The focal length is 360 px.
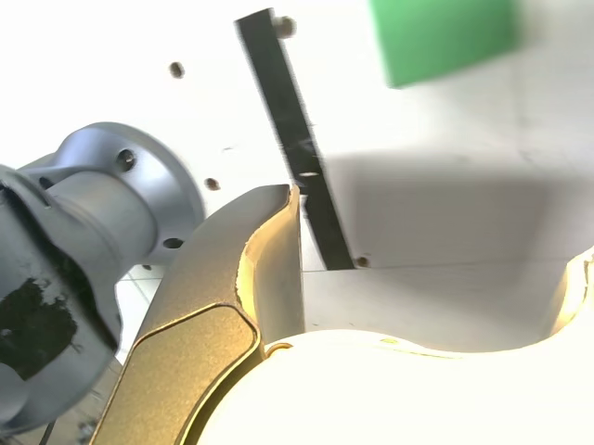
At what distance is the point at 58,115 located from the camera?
0.229 metres

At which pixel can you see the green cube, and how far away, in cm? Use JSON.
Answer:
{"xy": [440, 38], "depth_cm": 11.2}

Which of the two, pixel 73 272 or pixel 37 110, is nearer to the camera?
pixel 73 272

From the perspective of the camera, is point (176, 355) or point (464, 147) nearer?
point (176, 355)

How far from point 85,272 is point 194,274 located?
0.406ft

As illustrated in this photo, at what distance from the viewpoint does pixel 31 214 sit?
0.527 feet

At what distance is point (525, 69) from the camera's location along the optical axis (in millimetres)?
144

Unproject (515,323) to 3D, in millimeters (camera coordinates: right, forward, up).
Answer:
(133, 216, -60)

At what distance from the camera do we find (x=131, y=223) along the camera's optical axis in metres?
0.208

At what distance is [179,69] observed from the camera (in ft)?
0.617

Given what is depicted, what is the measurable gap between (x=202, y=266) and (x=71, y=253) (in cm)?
12.2

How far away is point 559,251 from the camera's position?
0.182 meters

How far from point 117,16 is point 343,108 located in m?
0.124

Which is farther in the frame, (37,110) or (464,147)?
(37,110)

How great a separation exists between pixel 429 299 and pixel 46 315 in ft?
0.679

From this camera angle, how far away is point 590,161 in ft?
0.510

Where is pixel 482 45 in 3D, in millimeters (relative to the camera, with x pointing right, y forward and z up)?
(58, 110, 55)

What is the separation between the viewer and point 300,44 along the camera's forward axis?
0.164 meters

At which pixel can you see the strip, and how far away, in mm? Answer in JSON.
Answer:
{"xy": [297, 140], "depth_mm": 191}
